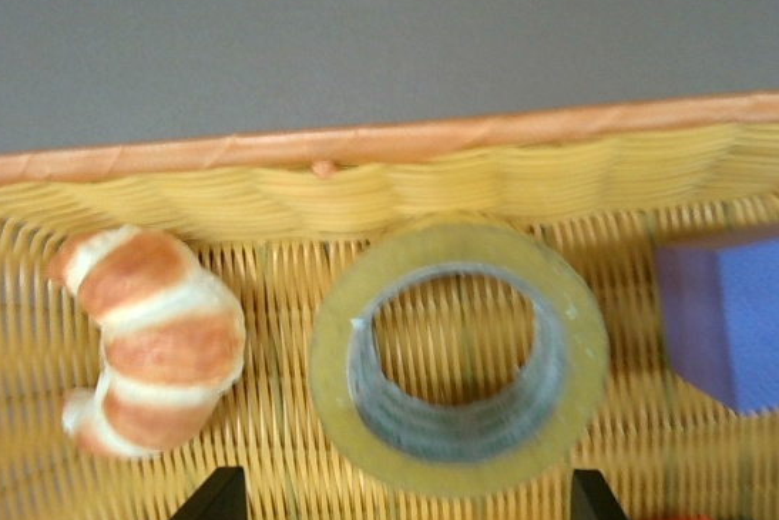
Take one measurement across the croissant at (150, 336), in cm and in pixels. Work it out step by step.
Physical size ≈ 9.4 cm
Opposite edges: (139, 228), (162, 450)
Apparent size = √((162 - 139)² + (450 - 228)²) = 223 px
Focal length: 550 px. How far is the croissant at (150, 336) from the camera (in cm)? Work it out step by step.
Distance = focal length · physical size / apparent size = 550 · 9.4 / 223 = 23.2 cm
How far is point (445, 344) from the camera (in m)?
0.256
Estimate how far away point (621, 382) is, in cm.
25.6
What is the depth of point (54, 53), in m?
0.246
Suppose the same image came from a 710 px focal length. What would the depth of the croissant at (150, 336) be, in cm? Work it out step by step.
Distance = focal length · physical size / apparent size = 710 · 9.4 / 223 = 29.9 cm
